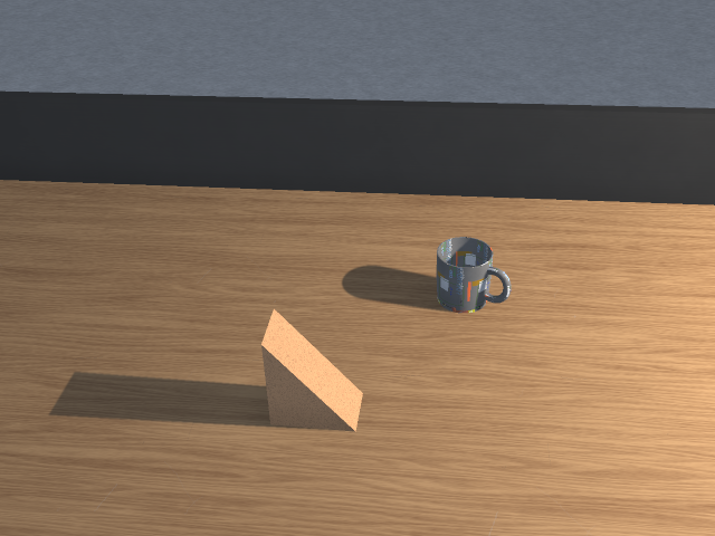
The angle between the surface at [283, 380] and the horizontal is 90 deg.
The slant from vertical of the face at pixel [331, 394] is 39 deg.
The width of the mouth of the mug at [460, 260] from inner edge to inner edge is 0.068 meters.
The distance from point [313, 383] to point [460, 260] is 0.313 meters.
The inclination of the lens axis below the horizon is 35 deg.
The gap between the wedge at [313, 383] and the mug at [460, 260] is 0.187 meters.
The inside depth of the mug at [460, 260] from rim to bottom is 0.071 meters.
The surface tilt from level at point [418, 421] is 0 deg.
